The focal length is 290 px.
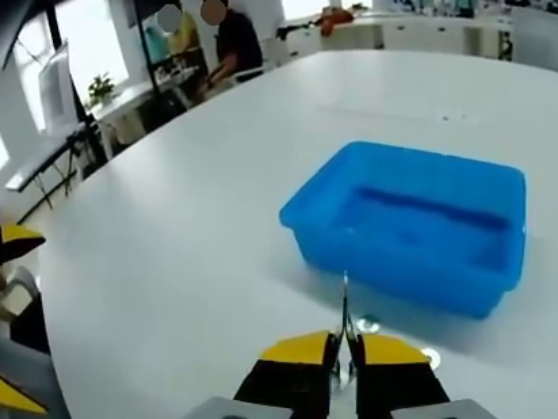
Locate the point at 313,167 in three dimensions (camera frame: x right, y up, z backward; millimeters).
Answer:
(42, 51, -346)

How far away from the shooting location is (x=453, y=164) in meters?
0.204

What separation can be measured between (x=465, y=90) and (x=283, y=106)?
0.377 m

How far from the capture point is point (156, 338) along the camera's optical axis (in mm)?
212

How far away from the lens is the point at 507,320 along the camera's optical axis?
0.135 meters

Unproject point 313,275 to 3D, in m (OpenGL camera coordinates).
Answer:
(0.026, -0.053, -0.222)

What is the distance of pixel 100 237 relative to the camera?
14.23 inches

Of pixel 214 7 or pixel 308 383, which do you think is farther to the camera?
pixel 214 7

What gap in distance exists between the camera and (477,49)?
79.54 inches

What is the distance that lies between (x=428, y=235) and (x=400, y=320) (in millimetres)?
82

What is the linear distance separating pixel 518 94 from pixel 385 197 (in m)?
0.444

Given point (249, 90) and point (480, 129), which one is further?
point (249, 90)

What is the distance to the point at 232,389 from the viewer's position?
16.5 centimetres

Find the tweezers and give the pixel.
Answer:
(344, 304)

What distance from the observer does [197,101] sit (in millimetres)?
1989

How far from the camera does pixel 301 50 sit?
2.982m

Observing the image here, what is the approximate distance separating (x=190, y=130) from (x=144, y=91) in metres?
1.607

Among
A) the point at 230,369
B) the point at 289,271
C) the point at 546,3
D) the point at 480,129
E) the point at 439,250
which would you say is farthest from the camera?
the point at 546,3
